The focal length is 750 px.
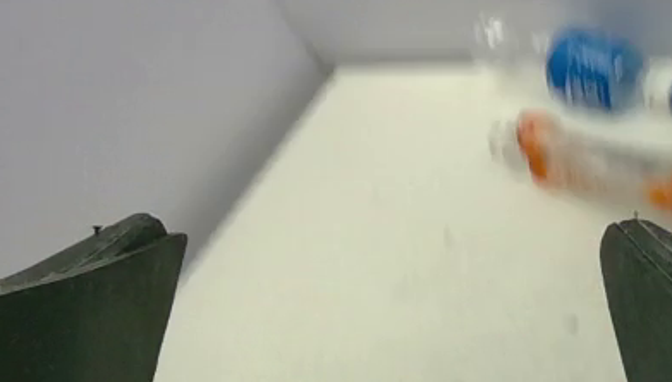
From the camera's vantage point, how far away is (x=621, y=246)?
136mm

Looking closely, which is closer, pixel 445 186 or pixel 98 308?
pixel 98 308

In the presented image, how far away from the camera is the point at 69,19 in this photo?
769 millimetres

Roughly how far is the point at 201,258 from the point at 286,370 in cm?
23.0

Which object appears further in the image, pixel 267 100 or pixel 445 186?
pixel 267 100

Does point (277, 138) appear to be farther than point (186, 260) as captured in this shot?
Yes

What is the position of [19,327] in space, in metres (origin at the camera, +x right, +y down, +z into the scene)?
(-0.038, 0.016, 0.094)

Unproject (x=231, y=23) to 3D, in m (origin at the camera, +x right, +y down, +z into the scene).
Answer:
(-0.124, -0.203, 0.903)

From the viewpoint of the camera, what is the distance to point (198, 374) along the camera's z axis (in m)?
0.719

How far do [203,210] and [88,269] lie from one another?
0.796 meters

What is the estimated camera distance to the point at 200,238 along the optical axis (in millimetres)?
894

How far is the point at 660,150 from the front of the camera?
0.593 meters

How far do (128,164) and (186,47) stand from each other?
149mm

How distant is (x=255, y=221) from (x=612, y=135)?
0.399m

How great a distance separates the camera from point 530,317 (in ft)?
1.833

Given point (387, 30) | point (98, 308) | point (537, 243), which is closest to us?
point (98, 308)

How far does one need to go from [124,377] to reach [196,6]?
0.789 metres

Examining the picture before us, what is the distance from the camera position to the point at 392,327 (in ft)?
2.059

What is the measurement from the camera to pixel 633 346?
0.132 m

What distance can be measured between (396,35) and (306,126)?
16.3 cm

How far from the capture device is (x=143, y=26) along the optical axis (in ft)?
2.704

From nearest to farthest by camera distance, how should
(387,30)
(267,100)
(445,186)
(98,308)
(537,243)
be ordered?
(98,308)
(537,243)
(445,186)
(387,30)
(267,100)

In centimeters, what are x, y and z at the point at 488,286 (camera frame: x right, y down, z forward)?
(12.4, 7.6, 59.9)
